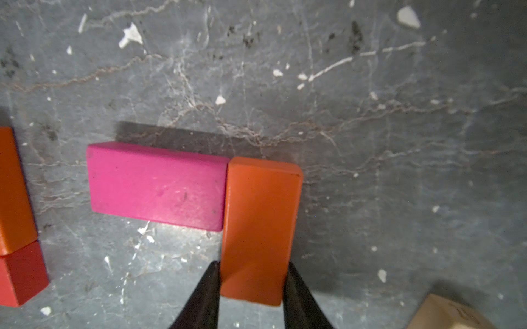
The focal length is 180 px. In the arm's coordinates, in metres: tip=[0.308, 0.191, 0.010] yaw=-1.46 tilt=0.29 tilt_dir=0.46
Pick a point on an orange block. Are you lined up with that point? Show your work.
Orange block: at (264, 183)
Going straight down, the gripper lands at: (255, 270)
Gap right in the image ≈ 0.005 m
Gap up in the image ≈ 0.048 m
Image right, in the arm's axes = (cos(yaw), sin(yaw)) = (cos(-1.46), sin(-1.46)) = (0.111, -0.994)
Image up, in the arm's axes = (-sin(yaw), cos(yaw)) = (0.994, 0.111)
Move = gap right · image right + gap up · image up = 0.005 · (0.111, -0.994) + 0.048 · (0.994, 0.111) = (0.048, 0.000) m
New position = tip + move = (0.308, 0.191) + (0.048, 0.000) = (0.356, 0.191) m
Length of the move = √(0.048² + 0.000²) = 0.048 m
Lined up (within 0.02 m)? 0.048 ≥ 0.02, so no
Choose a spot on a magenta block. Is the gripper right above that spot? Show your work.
Magenta block: at (154, 184)
Going straight down, the gripper lands at: (255, 270)
Gap right in the image ≈ -0.041 m
Gap up in the image ≈ 0.045 m
Image right, in the arm's axes = (cos(yaw), sin(yaw)) = (cos(-1.46), sin(-1.46)) = (0.111, -0.994)
Image up, in the arm's axes = (-sin(yaw), cos(yaw)) = (0.994, 0.111)
Move = gap right · image right + gap up · image up = -0.041 · (0.111, -0.994) + 0.045 · (0.994, 0.111) = (0.040, 0.046) m
New position = tip + move = (0.308, 0.191) + (0.040, 0.046) = (0.348, 0.237) m
Length of the move = √(0.040² + 0.046²) = 0.061 m
Lined up (within 0.02 m)? 0.061 ≥ 0.02, so no
